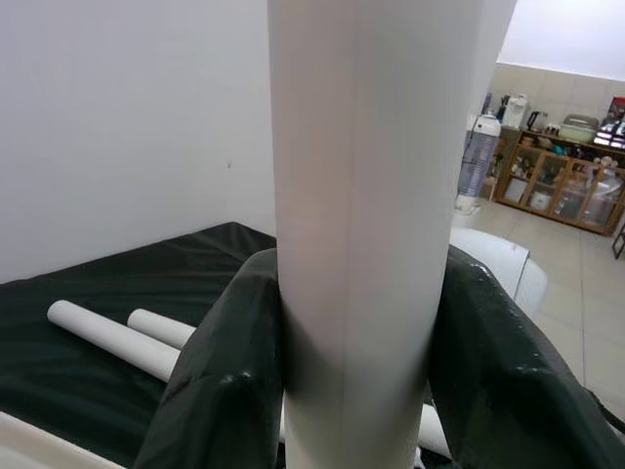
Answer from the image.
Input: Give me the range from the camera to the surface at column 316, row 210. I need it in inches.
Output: 2.4 in
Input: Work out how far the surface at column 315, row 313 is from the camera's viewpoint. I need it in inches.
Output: 2.6 in
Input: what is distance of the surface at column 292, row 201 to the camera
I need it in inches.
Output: 2.5 in
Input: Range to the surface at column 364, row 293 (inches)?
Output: 2.4 in
